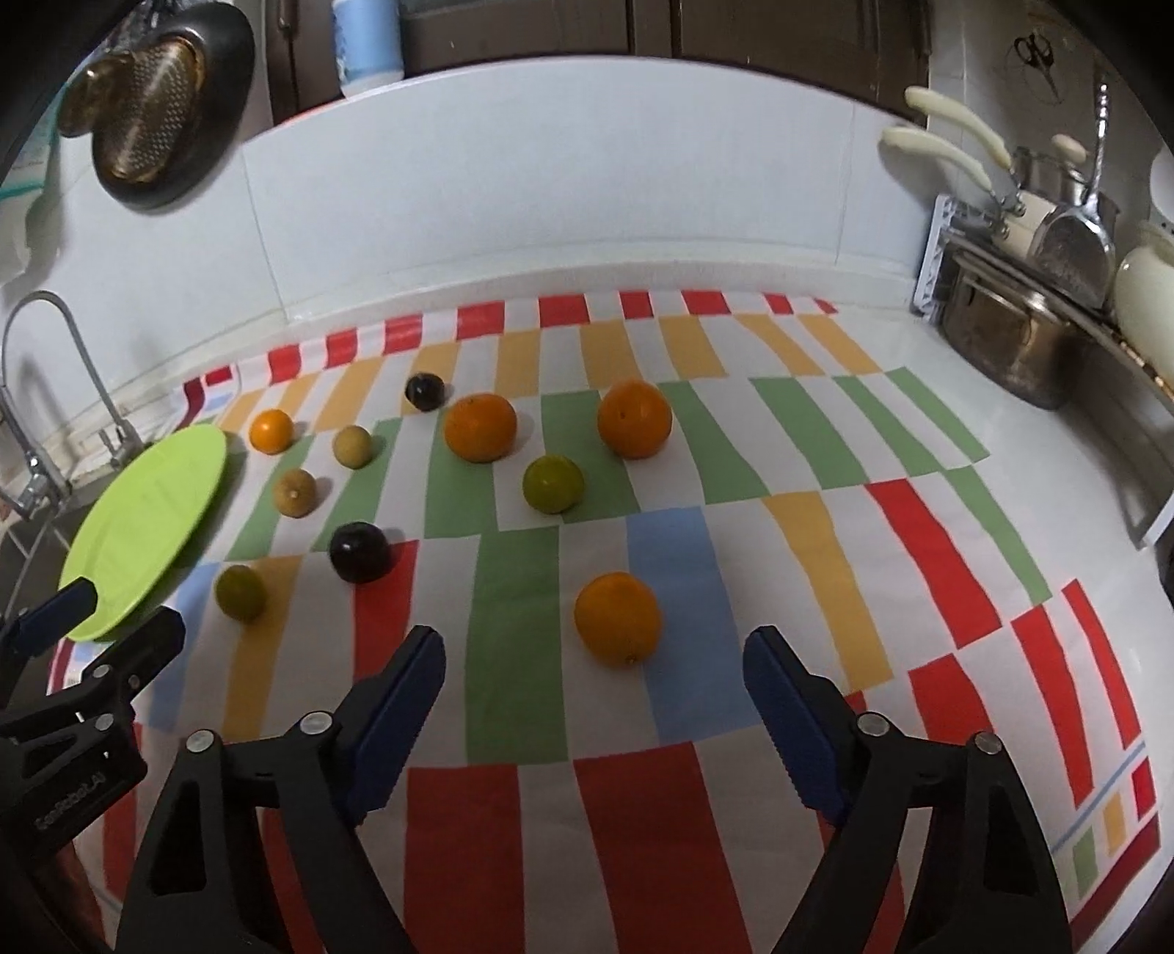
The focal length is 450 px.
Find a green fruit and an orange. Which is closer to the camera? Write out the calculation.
Green fruit: at (552, 481), depth ≈ 21.0 cm
Orange: at (617, 614), depth ≈ 15.5 cm
Depths: 15.5 < 21.0
Closer to the camera: orange
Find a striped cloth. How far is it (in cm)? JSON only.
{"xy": [572, 803], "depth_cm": 12.9}
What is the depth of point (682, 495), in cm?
22.6
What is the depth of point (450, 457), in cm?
25.5
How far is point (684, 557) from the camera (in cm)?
20.0
